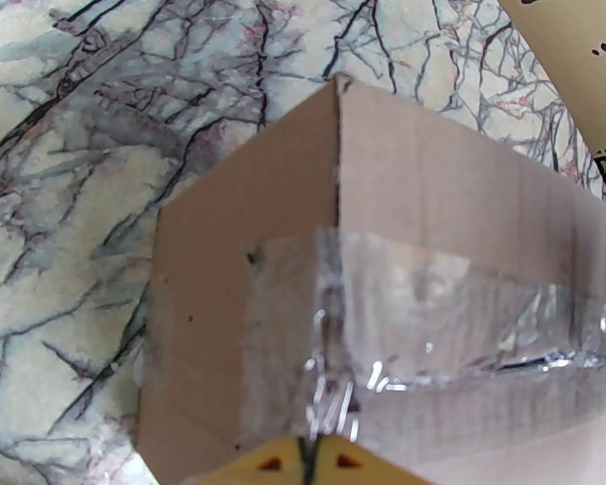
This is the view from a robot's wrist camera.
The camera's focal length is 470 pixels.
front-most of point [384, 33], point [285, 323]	point [285, 323]
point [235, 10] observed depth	276 mm
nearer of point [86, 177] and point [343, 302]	point [343, 302]
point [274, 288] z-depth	101 mm
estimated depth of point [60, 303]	205 mm
